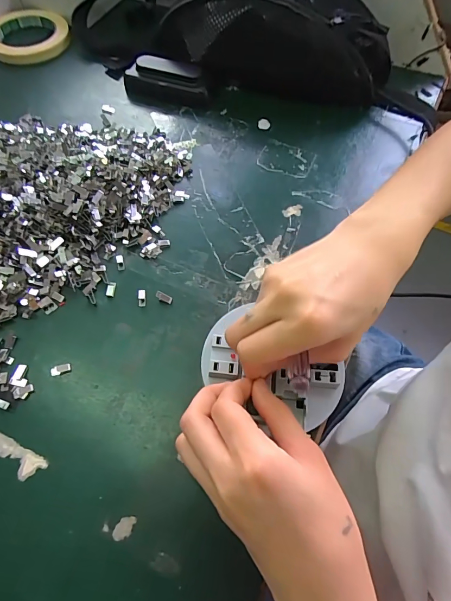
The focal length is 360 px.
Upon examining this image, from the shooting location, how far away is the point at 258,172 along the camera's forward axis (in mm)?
385

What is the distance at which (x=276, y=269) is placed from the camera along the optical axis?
0.736 ft

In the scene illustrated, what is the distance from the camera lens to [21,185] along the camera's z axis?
327 millimetres

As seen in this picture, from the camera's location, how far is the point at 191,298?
0.31 meters

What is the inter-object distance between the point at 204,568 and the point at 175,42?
512 millimetres

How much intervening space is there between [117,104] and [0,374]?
13.44 inches

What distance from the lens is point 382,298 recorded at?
0.734 ft

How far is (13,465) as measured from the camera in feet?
0.78

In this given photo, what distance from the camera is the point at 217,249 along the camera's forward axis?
334 millimetres

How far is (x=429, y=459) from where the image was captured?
0.879 feet

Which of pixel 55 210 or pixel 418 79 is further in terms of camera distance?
pixel 418 79

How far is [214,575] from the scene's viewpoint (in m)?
0.21

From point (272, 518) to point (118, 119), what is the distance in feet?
1.40

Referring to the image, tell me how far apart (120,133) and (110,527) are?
14.47 inches

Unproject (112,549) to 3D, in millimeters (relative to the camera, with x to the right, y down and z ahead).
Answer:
(-71, 155, 219)

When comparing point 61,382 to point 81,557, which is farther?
point 61,382

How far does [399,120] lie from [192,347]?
1.186 ft

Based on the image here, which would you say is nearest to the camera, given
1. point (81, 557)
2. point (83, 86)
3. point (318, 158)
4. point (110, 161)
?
point (81, 557)

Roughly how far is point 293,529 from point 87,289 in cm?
23.5

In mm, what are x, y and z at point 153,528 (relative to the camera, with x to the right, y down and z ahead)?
(-46, 146, 226)

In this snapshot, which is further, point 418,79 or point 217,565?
point 418,79

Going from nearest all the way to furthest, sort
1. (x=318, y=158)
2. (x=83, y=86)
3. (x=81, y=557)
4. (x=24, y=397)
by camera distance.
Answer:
(x=81, y=557)
(x=24, y=397)
(x=318, y=158)
(x=83, y=86)

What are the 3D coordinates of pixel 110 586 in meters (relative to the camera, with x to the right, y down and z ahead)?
(-0.069, 0.172, 0.210)
